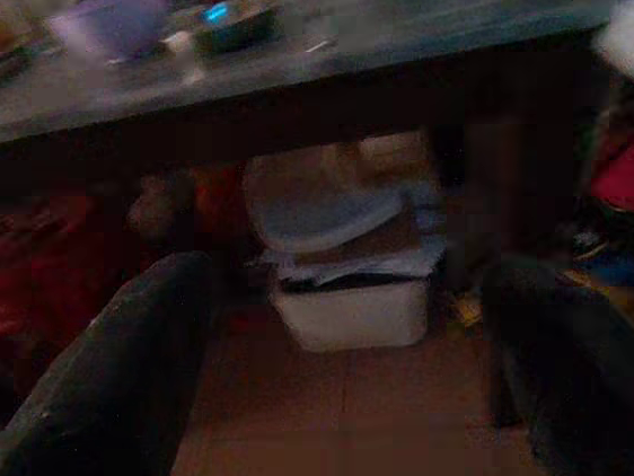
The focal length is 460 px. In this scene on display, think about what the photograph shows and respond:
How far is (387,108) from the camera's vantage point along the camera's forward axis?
404 millimetres

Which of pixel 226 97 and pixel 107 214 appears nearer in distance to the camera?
pixel 226 97

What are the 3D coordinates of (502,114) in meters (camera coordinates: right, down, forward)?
(0.163, -0.108, 0.401)

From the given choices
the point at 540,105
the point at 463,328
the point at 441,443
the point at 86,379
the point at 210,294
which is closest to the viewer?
the point at 86,379

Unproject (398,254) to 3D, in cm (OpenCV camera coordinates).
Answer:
(15.0, 3.1, 83.6)

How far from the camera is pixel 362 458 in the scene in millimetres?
799

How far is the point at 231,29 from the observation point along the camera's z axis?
0.456m

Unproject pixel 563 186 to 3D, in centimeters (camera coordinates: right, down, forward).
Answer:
(24.4, -5.0, 44.8)

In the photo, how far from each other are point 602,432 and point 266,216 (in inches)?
34.36

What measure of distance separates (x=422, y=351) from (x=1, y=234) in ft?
2.720

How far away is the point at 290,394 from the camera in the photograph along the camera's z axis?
3.016ft

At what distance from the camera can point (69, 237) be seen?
0.804 m

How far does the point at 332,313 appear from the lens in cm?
90.1

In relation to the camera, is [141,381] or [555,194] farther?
[555,194]

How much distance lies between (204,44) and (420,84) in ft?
0.712

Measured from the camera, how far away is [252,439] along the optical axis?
86.9 cm

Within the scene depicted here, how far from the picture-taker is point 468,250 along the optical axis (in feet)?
2.787

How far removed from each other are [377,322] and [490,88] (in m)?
0.607

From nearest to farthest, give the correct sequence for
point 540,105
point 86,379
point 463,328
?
point 86,379 < point 540,105 < point 463,328

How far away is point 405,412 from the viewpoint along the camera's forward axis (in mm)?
840

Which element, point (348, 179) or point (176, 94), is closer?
point (176, 94)

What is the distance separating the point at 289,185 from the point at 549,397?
0.922m

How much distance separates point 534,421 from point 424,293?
2.660ft
